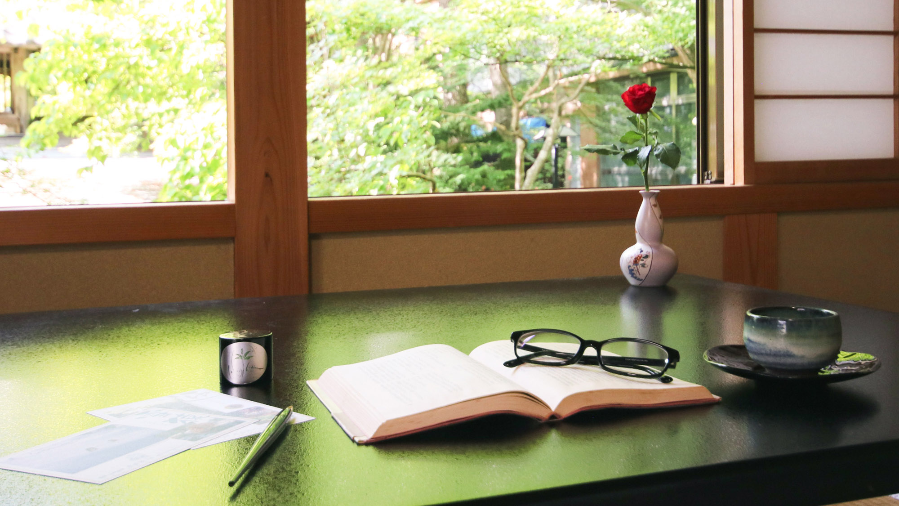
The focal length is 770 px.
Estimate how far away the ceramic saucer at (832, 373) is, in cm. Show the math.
Opposite edges: (704, 358), (877, 369)
True size: about 19.6 cm
Size in the image = sqrt((877 - 704)^2 + (369 - 358)^2) = 173 px
Depth = focal length * true size / size in the image = 770 * 19.6 / 173 = 87.2 cm
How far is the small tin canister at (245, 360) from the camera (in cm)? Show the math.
Opposite edges: (245, 330), (245, 385)
True size: about 6.4 cm
Size in the image = 385 - 330 = 55 px
Depth = focal length * true size / size in the image = 770 * 6.4 / 55 = 89.6 cm
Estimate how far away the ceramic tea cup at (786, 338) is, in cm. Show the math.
Opposite edges: (743, 337), (842, 339)
True size: about 10.7 cm
Size in the image = sqrt((842 - 743)^2 + (339 - 337)^2) = 99 px
Depth = focal length * true size / size in the image = 770 * 10.7 / 99 = 83.2 cm
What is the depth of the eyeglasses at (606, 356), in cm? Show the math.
Opposite edges: (513, 346), (678, 361)
True size: about 19.2 cm
Size in the image = sqrt((678 - 513)^2 + (361 - 346)^2) = 166 px
Depth = focal length * true size / size in the image = 770 * 19.2 / 166 = 89.1 cm
